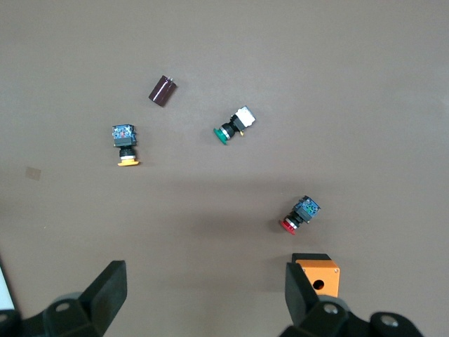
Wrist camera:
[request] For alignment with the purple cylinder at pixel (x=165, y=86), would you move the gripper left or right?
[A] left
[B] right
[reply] A
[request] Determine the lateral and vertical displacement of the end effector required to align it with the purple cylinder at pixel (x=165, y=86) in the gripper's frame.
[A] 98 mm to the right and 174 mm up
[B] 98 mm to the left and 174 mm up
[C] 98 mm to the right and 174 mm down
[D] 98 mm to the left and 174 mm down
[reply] B
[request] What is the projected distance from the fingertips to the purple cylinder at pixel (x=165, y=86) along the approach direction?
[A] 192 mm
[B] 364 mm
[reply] B
